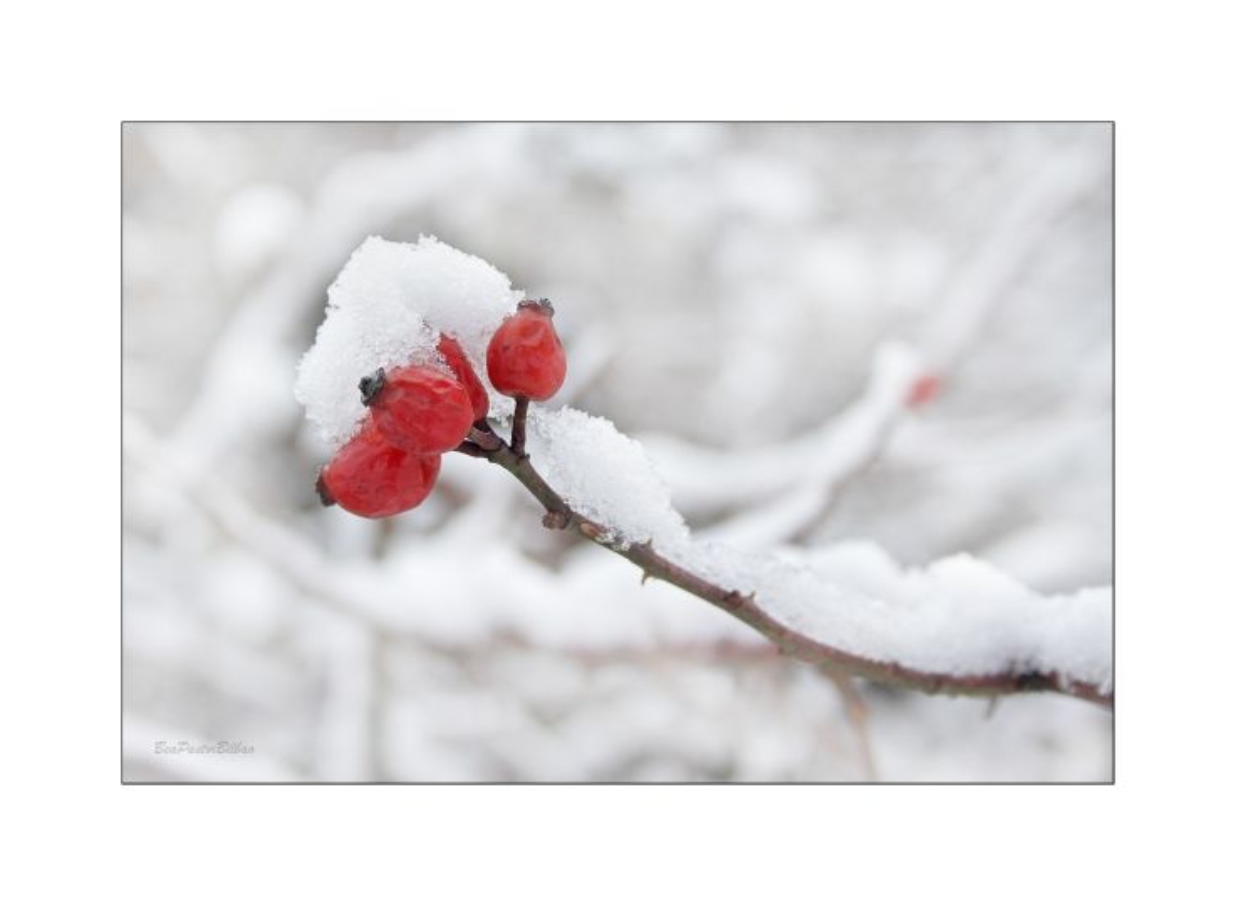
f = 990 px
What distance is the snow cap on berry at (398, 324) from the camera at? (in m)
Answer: 0.148 m
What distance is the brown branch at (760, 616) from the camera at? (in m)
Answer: 0.163 m
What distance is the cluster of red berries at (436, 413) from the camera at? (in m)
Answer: 0.132 m
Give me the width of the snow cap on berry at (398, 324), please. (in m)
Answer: 0.033 m
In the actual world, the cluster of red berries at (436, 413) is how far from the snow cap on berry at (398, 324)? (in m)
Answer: 0.023 m
